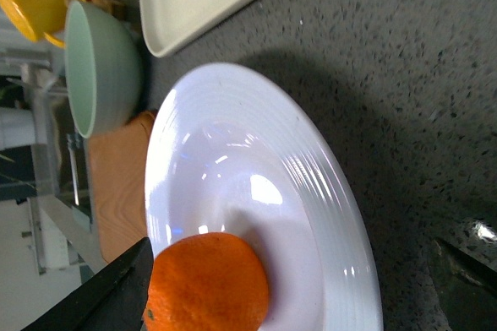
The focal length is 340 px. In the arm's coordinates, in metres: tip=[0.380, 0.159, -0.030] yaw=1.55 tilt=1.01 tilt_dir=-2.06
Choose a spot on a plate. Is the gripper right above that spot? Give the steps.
Plate: pixel (340, 244)
Where the gripper would land: (345, 230)
Error right in the image: about -0.003 m
Error up in the image: about -0.006 m
Image right, in the arm's axes = (cos(yaw), sin(yaw)) = (cos(1.55), sin(1.55)) = (0.021, 1.000)
Image up, in the arm's axes = (-sin(yaw), cos(yaw)) = (-1.000, 0.021)
Move = error right * image right + error up * image up = -0.003 * (0.021, 1.000) + (-0.006) * (-1.000, 0.021) = (0.006, -0.003) m
New position = tip + move = (0.380, 0.159) + (0.006, -0.003) = (0.386, 0.156) m
Distance to move = sqrt(0.006^2 + (-0.003)^2) = 0.007 m
Lined up (within 0.02 m)? 0.007 < 0.02, so yes
